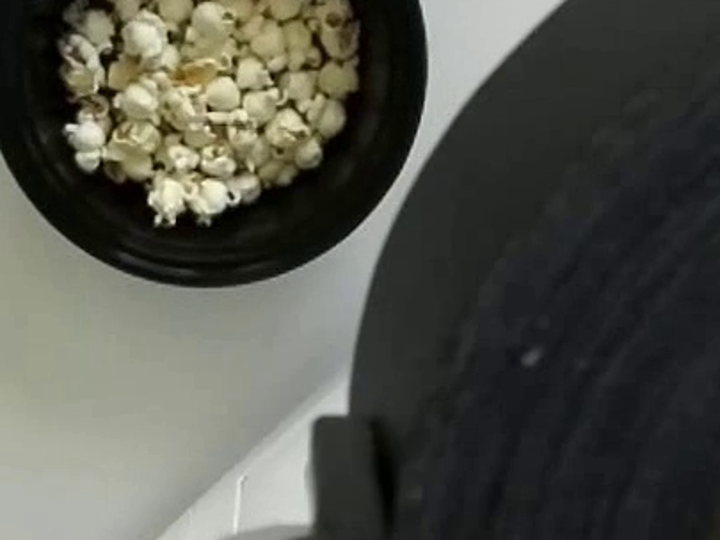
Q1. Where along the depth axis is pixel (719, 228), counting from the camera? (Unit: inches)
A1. 5.0

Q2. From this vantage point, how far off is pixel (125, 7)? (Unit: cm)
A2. 56.3

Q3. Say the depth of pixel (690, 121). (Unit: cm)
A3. 12.2

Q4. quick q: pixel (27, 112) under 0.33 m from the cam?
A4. Nope

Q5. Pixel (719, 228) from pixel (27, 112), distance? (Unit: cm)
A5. 45.9

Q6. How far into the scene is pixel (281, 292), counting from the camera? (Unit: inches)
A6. 24.8

